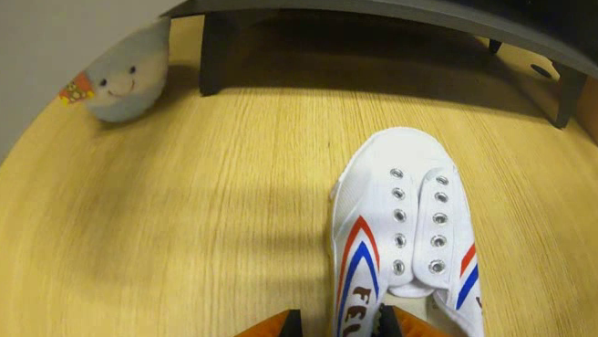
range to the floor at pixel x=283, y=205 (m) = 0.20
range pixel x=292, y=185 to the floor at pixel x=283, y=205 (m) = 0.02
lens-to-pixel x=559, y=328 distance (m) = 0.12
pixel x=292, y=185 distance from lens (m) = 0.21
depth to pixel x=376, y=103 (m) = 0.28
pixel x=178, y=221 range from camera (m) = 0.19
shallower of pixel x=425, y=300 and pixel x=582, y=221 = pixel x=425, y=300
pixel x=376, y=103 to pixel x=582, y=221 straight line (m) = 0.26
